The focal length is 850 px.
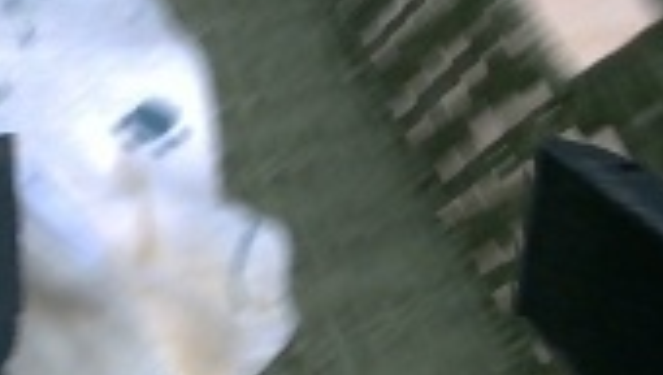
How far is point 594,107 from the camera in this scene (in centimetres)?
19.8

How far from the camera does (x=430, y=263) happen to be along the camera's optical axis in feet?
0.810

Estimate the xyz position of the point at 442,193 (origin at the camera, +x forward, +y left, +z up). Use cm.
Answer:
(25.0, -3.0, -0.1)

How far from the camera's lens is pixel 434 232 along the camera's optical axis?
251 mm

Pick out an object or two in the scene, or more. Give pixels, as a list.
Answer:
- soft white cloth (111,326)

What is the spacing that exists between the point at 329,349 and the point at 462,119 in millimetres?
70

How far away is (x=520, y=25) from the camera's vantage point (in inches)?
8.20

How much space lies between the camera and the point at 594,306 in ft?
0.304

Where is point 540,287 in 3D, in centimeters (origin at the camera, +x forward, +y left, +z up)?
(10.3, -2.3, -1.1)

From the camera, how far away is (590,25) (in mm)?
325

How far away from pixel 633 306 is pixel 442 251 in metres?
0.164

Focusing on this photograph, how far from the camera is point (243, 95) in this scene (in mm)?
242

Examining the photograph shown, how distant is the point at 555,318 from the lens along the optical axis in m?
0.100

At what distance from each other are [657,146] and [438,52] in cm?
6.5
